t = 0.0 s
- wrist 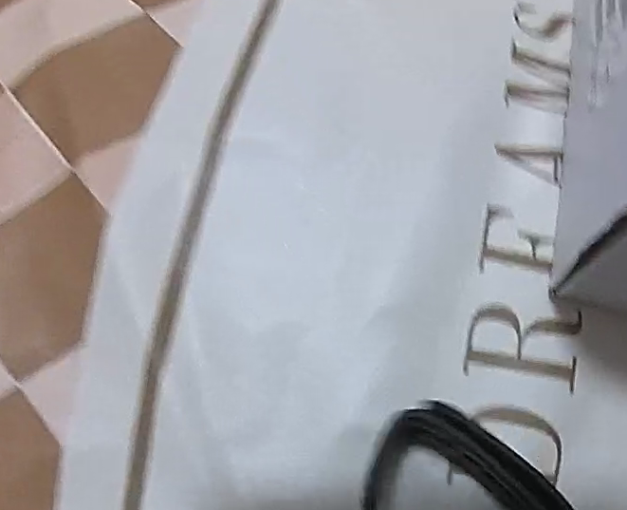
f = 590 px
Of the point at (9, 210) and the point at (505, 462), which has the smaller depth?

point at (505, 462)

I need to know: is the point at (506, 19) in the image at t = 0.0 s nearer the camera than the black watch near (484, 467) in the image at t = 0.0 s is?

No.

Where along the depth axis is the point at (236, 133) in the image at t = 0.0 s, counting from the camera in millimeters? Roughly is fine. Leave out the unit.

145

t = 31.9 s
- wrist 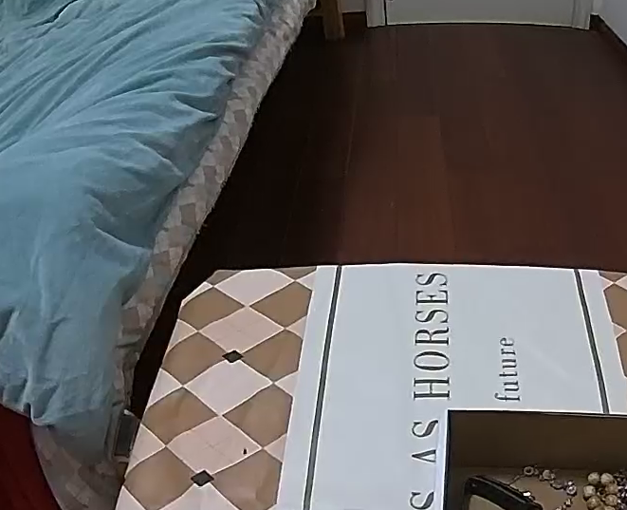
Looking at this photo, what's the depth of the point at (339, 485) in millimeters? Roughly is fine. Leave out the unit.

389

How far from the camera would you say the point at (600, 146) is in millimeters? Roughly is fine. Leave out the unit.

1498

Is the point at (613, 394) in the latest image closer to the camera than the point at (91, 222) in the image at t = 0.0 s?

No.

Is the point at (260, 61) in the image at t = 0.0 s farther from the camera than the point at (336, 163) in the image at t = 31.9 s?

No.

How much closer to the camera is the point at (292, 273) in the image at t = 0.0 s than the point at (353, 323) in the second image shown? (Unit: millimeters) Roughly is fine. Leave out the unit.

373

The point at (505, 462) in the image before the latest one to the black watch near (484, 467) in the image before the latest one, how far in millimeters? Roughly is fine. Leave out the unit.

4

